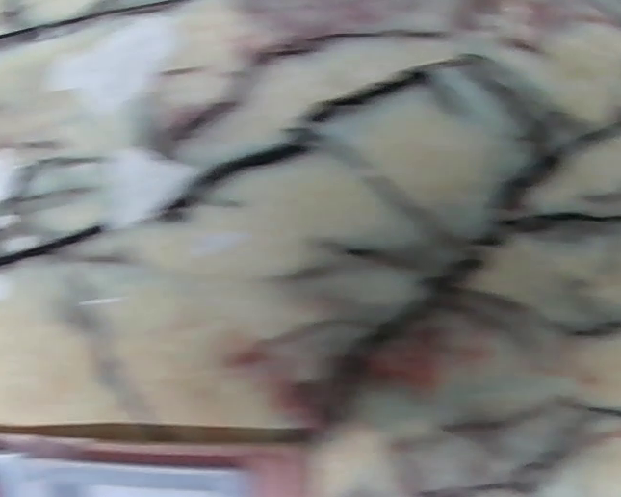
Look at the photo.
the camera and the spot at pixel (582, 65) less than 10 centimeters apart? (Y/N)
N

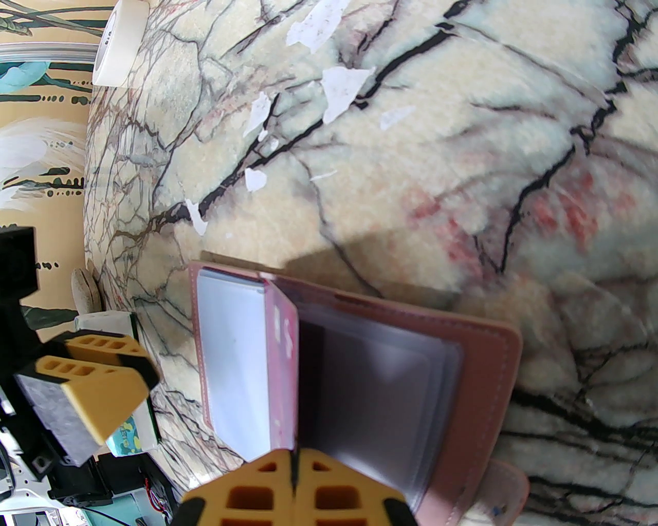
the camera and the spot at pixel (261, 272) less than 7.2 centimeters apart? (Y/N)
N

